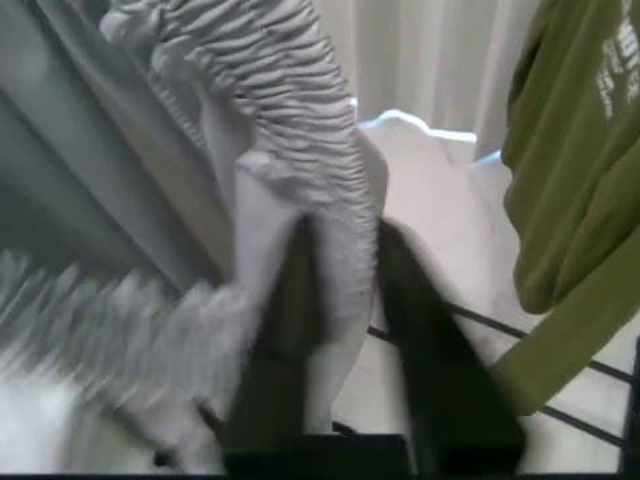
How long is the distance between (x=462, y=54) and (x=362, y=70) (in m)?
0.311

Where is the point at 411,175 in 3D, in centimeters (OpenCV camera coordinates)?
(28.3, -20.3, 134.8)

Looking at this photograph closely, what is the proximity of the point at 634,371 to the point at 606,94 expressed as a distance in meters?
0.800

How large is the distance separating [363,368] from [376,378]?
0.037 m

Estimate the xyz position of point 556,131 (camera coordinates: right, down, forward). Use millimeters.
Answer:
(288, -133, 526)

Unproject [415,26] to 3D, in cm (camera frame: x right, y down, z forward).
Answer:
(26.2, -59.2, 118.3)

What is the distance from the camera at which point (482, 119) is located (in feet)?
4.204

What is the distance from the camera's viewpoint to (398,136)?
1447mm

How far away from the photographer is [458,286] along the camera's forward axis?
111.5cm

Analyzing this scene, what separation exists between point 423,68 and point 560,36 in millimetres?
788

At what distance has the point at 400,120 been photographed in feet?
4.832

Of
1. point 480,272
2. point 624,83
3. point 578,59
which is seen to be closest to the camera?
point 624,83

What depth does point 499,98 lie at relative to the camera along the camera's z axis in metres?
1.187

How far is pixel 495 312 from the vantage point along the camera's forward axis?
106.6 cm

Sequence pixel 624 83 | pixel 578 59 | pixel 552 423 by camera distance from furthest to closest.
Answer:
pixel 552 423 > pixel 578 59 > pixel 624 83

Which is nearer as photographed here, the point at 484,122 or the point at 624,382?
the point at 624,382

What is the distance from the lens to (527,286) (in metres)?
0.613

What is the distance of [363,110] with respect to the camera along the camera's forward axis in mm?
1439

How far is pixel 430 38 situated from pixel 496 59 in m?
0.192

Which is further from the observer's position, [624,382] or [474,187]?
[474,187]

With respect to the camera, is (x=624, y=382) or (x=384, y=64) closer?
(x=624, y=382)

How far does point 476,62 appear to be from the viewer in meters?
1.173

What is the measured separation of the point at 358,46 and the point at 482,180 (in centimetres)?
55.2
